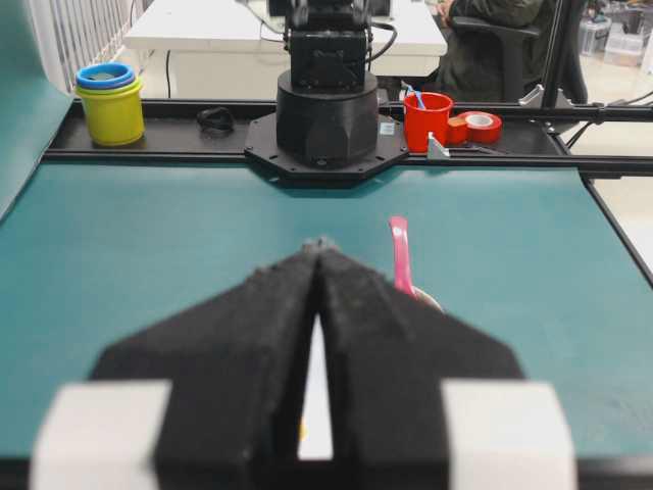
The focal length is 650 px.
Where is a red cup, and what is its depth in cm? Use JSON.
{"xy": [428, 119], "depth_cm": 81.7}
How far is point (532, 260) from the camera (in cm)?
64.2
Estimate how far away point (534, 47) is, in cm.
175.4
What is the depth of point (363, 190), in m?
0.756
